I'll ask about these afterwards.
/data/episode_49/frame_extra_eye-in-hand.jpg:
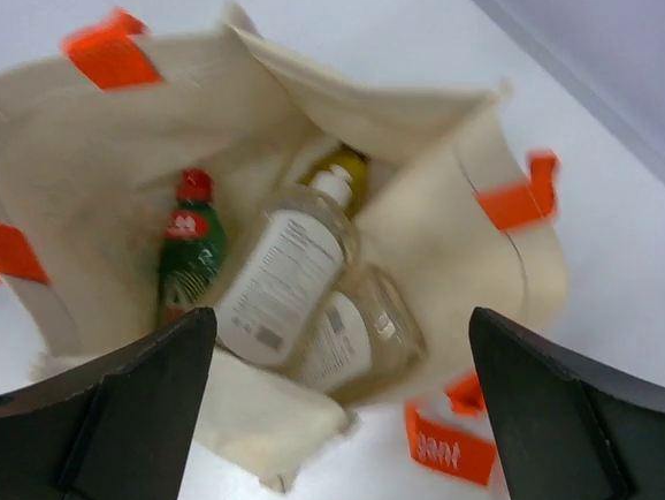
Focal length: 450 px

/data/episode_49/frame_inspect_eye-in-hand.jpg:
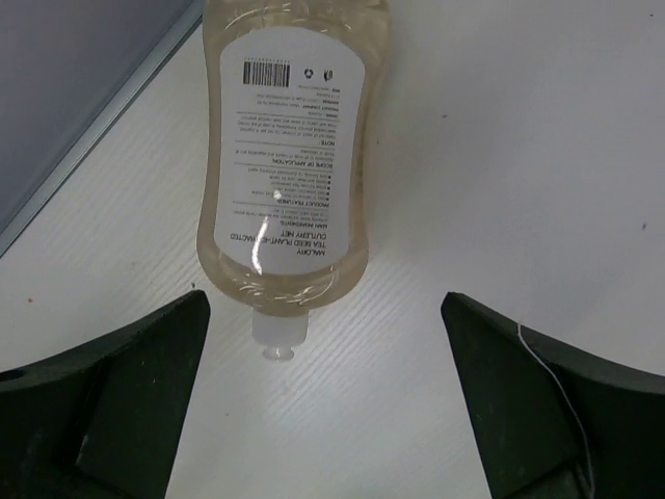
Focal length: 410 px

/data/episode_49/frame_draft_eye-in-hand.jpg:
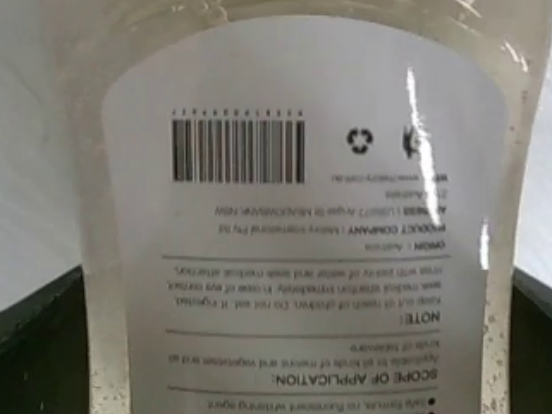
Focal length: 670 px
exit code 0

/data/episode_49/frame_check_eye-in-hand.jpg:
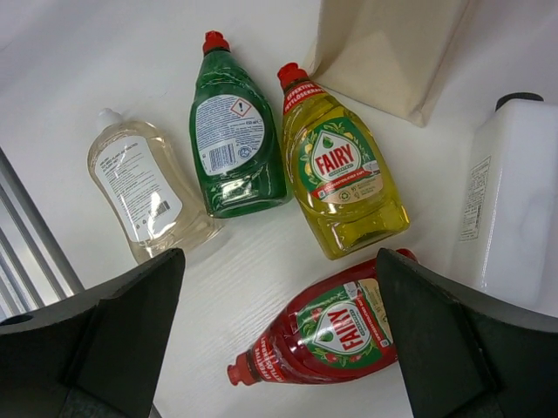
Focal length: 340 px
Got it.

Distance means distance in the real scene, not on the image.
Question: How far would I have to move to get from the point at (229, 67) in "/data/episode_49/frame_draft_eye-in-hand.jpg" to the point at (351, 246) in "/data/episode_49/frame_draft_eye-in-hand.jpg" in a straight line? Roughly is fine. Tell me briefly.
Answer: approx 3 cm

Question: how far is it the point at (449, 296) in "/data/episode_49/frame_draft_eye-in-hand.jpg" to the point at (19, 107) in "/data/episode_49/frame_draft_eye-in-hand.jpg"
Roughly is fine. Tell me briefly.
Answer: 11 cm

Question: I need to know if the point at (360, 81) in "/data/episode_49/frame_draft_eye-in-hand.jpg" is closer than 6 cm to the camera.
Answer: Nope

